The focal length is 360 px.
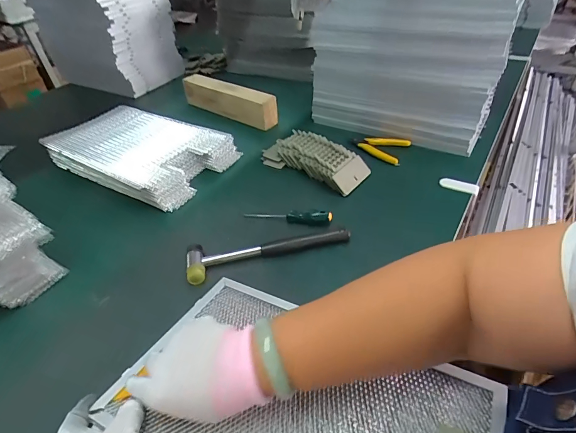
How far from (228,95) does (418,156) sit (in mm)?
446

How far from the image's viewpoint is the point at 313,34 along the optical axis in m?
0.734

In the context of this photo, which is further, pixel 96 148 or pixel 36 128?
pixel 36 128

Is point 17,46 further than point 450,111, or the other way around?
point 17,46

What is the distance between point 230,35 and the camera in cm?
112.2

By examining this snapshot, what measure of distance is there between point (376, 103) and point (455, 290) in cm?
51.5

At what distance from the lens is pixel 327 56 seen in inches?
27.85

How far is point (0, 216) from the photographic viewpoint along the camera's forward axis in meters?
0.421

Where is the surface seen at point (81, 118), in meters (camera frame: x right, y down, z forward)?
(-0.608, -0.287, 1.051)

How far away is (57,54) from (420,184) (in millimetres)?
1149

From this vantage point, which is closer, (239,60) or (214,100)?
(214,100)

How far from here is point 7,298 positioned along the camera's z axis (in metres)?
0.458

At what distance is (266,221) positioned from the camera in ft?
1.906

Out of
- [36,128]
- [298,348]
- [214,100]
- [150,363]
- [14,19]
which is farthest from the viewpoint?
[14,19]

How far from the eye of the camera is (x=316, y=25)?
0.713m

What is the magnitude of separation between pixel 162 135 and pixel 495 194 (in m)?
0.720

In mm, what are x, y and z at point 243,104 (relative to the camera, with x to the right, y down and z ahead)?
(-101, -252, 807)

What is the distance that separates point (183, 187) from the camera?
63.2 centimetres

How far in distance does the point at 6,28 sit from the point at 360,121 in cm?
213.5

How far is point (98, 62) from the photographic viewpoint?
1.016 meters

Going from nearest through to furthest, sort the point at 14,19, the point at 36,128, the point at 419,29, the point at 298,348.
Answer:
the point at 298,348, the point at 419,29, the point at 36,128, the point at 14,19

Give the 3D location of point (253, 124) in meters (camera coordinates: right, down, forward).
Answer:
(-0.081, -0.214, 0.837)

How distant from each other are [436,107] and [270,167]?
32.7 centimetres
